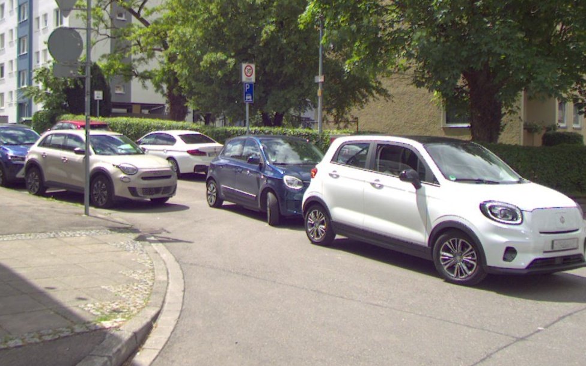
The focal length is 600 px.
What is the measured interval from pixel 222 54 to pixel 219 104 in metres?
2.13

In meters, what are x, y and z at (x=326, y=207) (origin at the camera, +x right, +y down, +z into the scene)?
(0.44, 0.33, 8.72)

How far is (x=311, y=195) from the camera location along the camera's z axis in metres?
8.84

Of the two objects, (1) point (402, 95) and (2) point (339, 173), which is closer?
(2) point (339, 173)

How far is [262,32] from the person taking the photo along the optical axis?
71.3ft

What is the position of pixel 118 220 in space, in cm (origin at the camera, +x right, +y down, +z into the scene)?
(-275, 59, 918)

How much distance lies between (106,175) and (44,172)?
2.23 m

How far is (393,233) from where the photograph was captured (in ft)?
25.3

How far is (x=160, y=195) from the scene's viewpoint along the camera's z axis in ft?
41.0

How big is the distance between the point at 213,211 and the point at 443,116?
19157mm

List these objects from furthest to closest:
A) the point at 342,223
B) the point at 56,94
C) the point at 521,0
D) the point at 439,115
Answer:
the point at 56,94 → the point at 439,115 → the point at 521,0 → the point at 342,223

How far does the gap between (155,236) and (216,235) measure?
923 mm

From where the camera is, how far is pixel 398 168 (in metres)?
8.24

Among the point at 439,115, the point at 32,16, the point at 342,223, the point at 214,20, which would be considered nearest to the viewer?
the point at 342,223

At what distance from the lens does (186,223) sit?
999cm

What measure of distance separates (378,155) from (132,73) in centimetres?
3191

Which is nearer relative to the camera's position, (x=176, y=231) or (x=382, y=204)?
(x=382, y=204)

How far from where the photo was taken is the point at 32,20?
144ft

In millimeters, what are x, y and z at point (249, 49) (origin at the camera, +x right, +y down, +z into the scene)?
(-1744, -5081, 23437)

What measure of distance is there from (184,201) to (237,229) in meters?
3.75

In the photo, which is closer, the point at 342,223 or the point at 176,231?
the point at 342,223

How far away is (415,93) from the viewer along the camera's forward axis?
29.3 meters

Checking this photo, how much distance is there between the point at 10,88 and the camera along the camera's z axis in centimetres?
4821
